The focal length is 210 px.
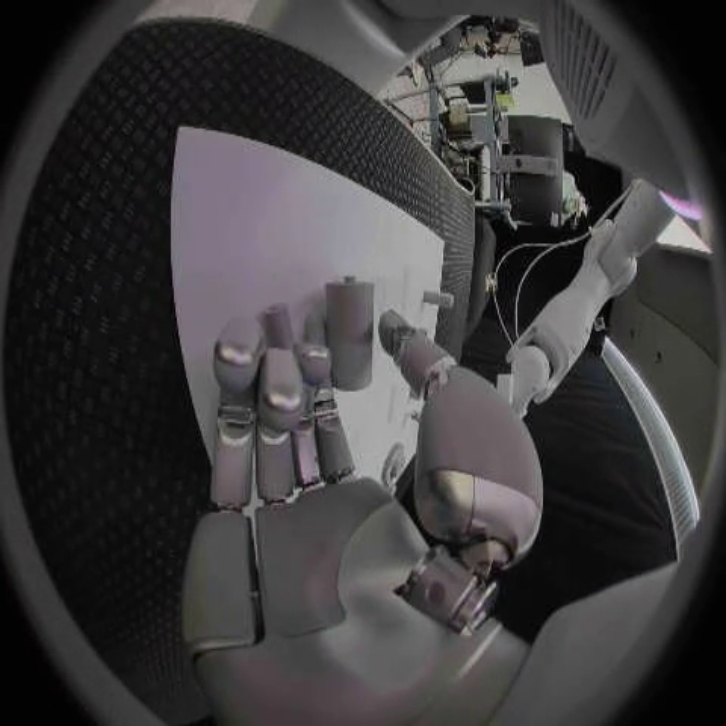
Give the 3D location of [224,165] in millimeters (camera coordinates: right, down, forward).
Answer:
(-70, -83, 74)

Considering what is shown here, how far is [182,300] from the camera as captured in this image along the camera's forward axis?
76 millimetres

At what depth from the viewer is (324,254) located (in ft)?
0.463

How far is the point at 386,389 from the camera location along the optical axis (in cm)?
26.0

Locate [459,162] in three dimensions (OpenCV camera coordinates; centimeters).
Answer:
(62.9, -99.8, 94.4)

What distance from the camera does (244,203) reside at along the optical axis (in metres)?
0.089

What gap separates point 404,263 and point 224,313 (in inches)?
7.93

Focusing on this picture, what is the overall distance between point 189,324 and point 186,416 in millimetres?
42

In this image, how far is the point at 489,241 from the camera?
121.5 centimetres

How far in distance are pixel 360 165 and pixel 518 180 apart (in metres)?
1.280

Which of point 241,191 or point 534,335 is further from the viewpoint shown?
point 534,335

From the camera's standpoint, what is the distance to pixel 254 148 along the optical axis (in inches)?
3.26

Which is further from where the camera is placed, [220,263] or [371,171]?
[371,171]

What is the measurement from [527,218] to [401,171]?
1246 mm

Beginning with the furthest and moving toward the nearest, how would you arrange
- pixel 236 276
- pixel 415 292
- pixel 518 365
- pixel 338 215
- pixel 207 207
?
pixel 518 365, pixel 415 292, pixel 338 215, pixel 236 276, pixel 207 207

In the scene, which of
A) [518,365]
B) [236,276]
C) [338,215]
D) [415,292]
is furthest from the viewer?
[518,365]

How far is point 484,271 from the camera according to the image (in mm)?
1245

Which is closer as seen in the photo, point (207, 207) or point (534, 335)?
point (207, 207)

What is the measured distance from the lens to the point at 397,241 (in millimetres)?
209

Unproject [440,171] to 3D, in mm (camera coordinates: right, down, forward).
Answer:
(148, -273, 286)

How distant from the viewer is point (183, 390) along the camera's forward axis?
0.285 ft

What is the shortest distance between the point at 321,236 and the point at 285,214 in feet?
0.104

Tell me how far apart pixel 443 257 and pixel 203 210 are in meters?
0.384
